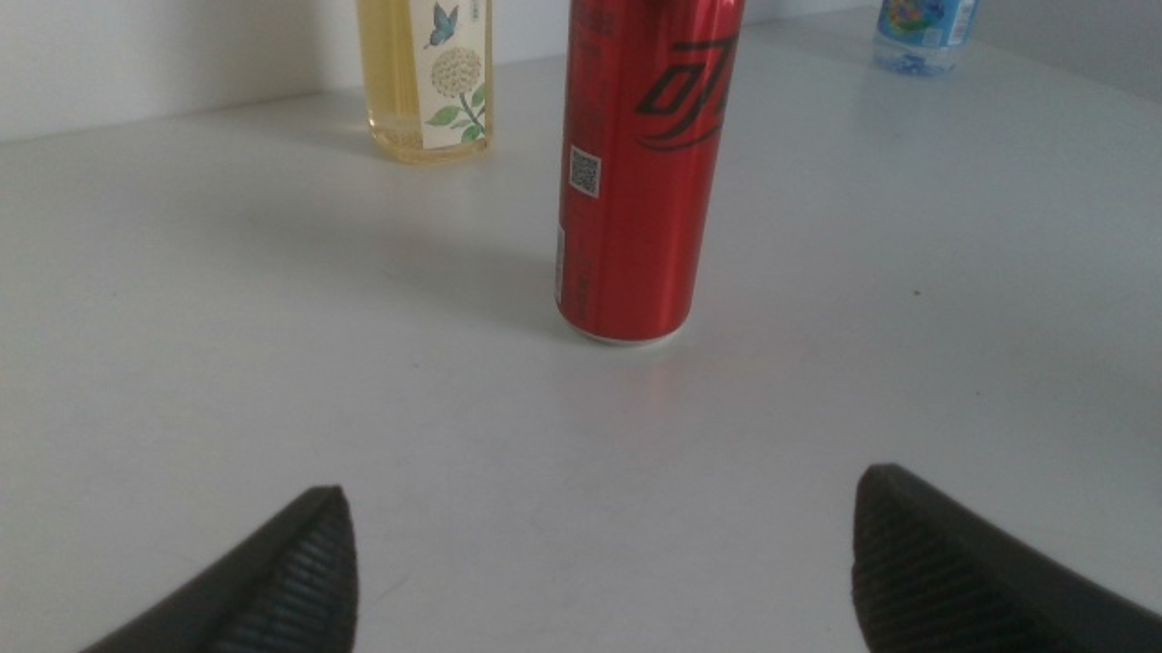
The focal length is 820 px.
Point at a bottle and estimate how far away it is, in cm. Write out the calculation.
Pixel: (425, 37)
Endpoints: (365, 82), (490, 80)
Size in the image = √((490 - 365)² + (82 - 80)²) = 125 px
True size ≈ 6.6 cm
Distance from the camera = focal length · true size / size in the image = 820 · 6.6 / 125 = 43.3 cm
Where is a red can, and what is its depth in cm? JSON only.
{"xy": [650, 46], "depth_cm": 25.1}
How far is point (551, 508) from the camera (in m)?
0.25
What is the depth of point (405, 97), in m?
0.43
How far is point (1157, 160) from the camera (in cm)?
52.0
